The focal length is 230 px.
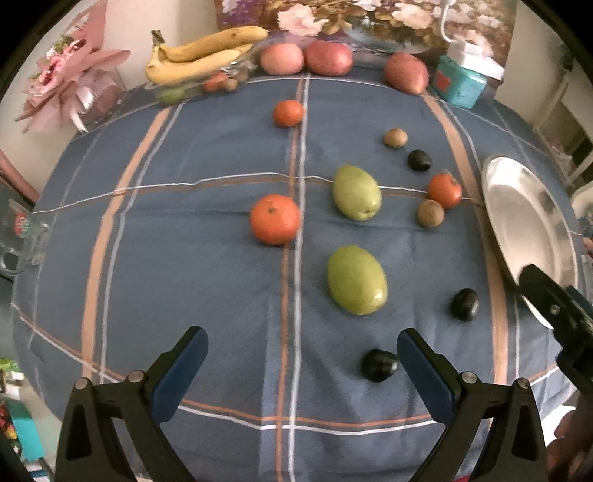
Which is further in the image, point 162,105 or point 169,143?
point 162,105

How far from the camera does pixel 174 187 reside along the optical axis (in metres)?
0.207

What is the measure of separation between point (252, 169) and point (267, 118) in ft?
0.286

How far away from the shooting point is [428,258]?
176 mm

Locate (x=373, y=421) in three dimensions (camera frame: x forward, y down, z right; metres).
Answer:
(0.134, 0.122, 0.055)

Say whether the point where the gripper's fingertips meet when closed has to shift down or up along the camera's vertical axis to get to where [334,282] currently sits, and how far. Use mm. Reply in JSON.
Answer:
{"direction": "up", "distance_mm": 20}

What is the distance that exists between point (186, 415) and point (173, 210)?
188mm

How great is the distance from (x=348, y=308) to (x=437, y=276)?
9.2cm

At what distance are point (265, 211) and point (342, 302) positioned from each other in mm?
83

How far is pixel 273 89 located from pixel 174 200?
0.711 feet

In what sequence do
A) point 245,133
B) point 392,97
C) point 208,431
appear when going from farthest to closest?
point 392,97 → point 245,133 → point 208,431

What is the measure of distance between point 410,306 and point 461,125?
0.978ft

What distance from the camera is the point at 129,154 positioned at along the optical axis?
0.775 ft

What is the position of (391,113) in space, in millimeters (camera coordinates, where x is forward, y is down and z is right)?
(238, -194, 121)

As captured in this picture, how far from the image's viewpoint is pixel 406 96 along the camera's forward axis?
10.11 inches

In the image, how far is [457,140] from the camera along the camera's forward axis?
221 millimetres

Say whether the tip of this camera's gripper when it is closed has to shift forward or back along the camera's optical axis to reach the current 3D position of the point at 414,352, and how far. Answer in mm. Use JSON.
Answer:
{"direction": "back", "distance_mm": 46}

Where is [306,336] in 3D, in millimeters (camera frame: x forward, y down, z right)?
(158, 55, 5)

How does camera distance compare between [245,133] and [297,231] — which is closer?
[297,231]

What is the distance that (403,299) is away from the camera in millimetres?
166

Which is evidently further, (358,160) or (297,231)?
(358,160)

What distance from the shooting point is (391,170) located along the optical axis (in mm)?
207

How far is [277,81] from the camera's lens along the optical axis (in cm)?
27.0

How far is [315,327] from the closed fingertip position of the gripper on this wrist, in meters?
0.035

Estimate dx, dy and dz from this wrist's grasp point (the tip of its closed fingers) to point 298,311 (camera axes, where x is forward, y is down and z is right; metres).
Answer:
(0.034, 0.003, -0.001)

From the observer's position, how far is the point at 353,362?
0.494ft

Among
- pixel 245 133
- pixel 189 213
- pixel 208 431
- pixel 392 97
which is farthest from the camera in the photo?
pixel 392 97
